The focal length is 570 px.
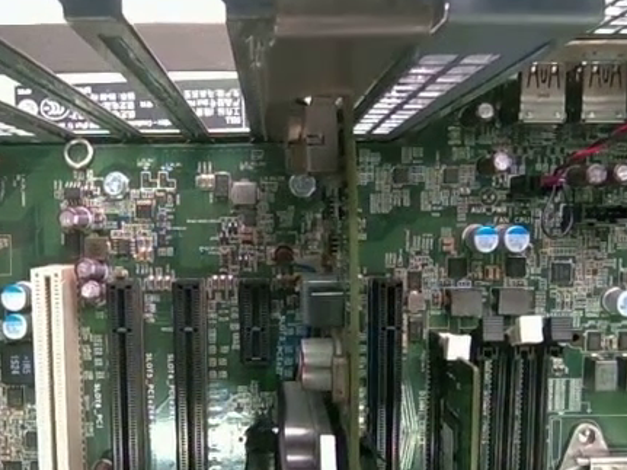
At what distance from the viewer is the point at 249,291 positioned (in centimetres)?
17.7

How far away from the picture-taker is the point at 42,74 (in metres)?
0.101

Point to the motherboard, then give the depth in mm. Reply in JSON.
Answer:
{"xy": [214, 227], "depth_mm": 179}

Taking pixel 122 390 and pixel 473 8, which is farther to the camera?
pixel 122 390

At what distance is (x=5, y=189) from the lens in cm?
17.3

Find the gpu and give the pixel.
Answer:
[349, 345]

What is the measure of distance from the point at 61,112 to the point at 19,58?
1.84 inches

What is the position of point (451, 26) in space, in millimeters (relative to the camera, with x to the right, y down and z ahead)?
(18, -27, 77)

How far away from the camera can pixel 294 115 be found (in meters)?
0.129

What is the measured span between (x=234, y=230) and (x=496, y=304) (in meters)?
0.086

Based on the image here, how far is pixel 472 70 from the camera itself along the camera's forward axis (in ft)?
0.321

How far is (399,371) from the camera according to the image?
0.177 m

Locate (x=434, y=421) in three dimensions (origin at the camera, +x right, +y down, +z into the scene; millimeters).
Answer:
(38, 59, 181)

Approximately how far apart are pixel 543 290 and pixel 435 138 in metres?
0.059

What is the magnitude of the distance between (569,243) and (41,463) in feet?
0.583

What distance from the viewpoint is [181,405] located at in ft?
0.584

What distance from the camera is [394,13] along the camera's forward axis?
0.076m

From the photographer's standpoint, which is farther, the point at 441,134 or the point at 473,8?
the point at 441,134
